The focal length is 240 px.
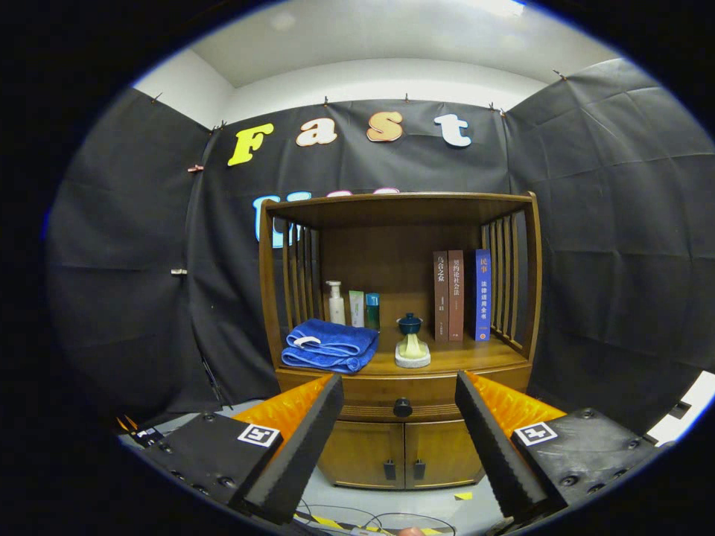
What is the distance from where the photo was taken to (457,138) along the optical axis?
3.662ft

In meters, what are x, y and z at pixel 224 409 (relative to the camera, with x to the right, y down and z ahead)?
(-0.883, 0.959, 1.083)

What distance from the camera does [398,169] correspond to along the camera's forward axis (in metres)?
1.158

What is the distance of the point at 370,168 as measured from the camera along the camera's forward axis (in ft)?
3.853

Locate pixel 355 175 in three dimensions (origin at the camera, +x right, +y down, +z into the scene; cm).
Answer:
(-2.6, -54.7, 118.0)

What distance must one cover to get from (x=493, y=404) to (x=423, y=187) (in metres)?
1.213

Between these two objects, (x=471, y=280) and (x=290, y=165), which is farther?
(x=290, y=165)

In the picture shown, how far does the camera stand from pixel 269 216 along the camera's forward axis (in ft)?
1.612

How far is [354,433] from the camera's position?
16.43 inches

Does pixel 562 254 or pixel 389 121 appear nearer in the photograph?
pixel 562 254

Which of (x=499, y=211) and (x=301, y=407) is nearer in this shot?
(x=301, y=407)

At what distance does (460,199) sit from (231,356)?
1460mm

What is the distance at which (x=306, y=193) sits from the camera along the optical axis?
1192 mm

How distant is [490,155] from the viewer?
1.086m

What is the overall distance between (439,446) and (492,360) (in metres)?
0.266

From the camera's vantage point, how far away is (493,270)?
23.05 inches

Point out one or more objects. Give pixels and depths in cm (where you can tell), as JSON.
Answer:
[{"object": "countertop", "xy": [455, 361], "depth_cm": 45.2}, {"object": "floor", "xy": [365, 517]}, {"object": "pump bottle", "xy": [335, 302], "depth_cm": 69.4}, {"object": "round dark knob", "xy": [403, 408], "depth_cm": 36.3}, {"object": "wooden cabinet", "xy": [400, 350], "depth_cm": 49.5}, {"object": "folded blue towel", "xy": [331, 346], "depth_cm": 48.2}]

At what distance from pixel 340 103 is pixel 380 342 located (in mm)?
1549
